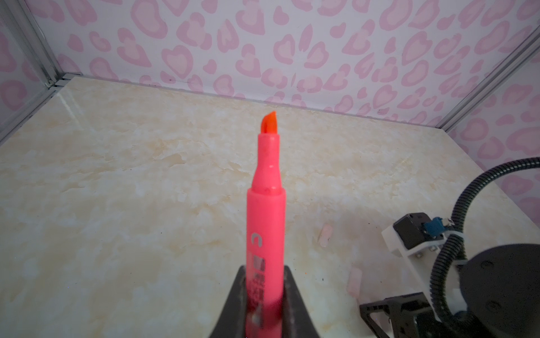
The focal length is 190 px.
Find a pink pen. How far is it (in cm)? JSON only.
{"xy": [267, 197], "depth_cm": 6.5}
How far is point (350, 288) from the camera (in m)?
0.28
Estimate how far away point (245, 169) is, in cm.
37.7
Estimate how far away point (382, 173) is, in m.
0.46
